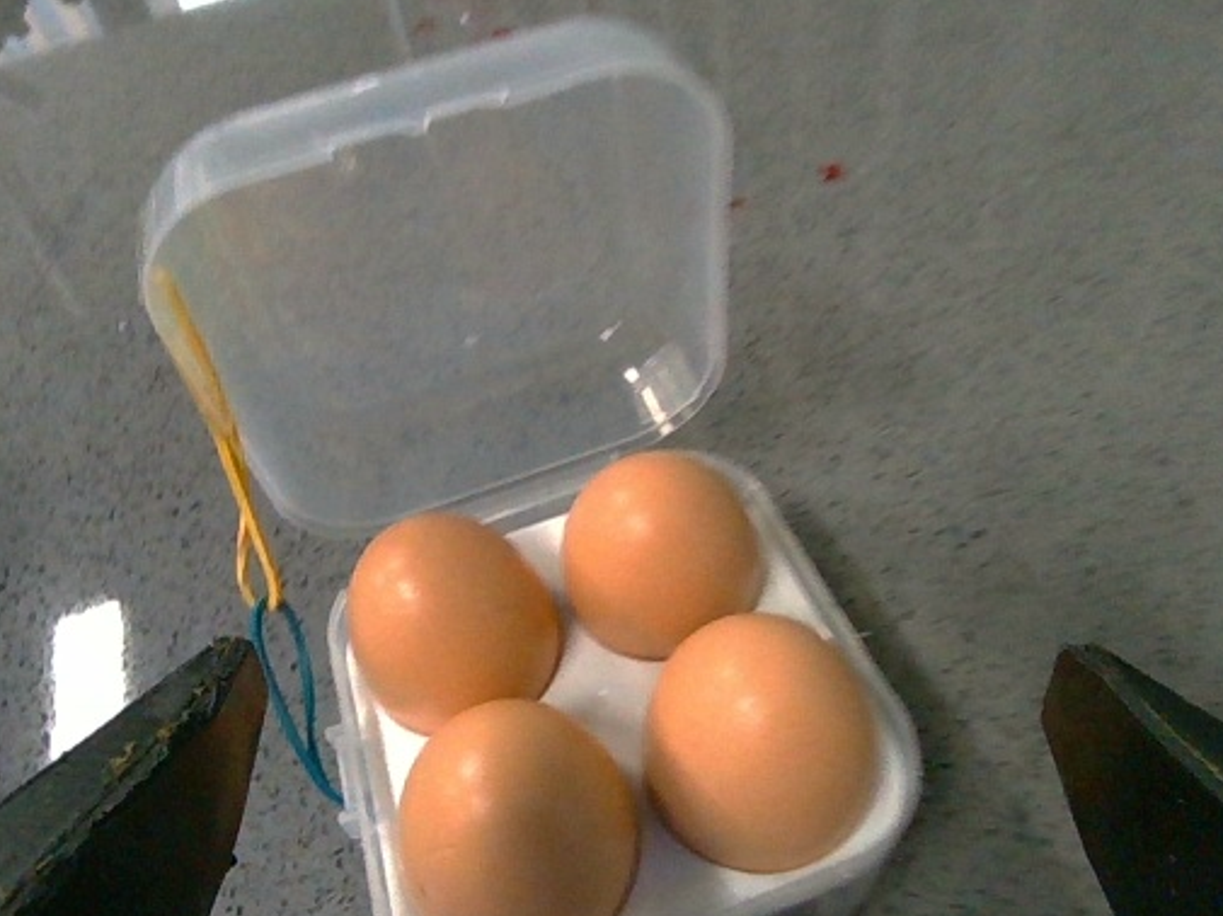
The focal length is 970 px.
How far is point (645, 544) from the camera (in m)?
0.184
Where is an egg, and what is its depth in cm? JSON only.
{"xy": [761, 725], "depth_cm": 15.6}
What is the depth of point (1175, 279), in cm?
29.5
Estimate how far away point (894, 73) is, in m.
0.415
